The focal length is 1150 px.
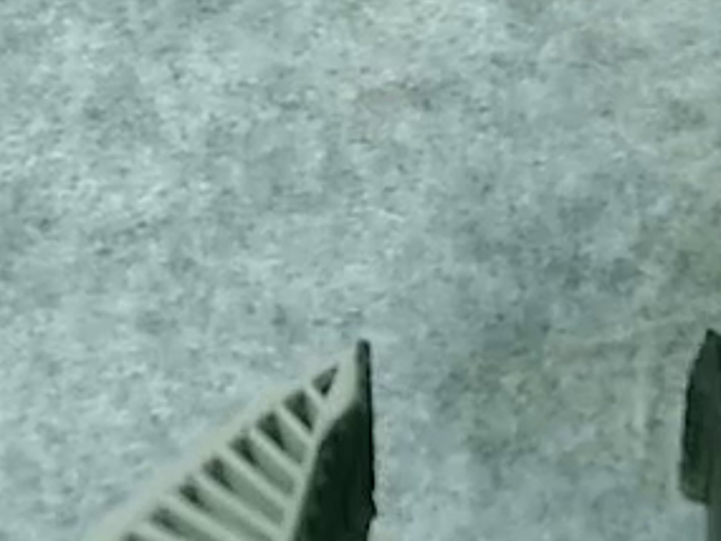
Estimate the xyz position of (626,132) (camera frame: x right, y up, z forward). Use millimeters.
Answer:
(37, 19, 155)

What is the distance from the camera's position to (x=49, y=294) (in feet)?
0.529

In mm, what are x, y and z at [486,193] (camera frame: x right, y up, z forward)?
(17, 11, 156)

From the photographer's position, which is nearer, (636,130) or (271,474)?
(271,474)

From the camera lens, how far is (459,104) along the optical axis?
15.7 cm

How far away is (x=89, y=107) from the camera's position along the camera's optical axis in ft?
0.533

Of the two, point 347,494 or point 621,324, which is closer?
point 347,494

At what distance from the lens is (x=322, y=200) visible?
0.519 feet

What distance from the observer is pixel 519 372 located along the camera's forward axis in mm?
155

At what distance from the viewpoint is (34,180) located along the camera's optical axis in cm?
16.3

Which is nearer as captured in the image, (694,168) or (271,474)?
(271,474)

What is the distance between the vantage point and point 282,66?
16.0cm

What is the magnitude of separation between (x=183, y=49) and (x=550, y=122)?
5.2cm

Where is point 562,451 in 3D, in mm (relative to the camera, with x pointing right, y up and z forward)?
(27, -24, 154)

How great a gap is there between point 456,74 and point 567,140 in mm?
18

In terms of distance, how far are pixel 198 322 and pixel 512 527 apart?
50 millimetres

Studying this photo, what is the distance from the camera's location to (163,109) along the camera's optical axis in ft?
0.530

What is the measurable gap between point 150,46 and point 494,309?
0.060m

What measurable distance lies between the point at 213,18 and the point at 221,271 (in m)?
0.035

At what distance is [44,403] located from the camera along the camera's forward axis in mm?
161

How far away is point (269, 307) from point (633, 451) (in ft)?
0.172
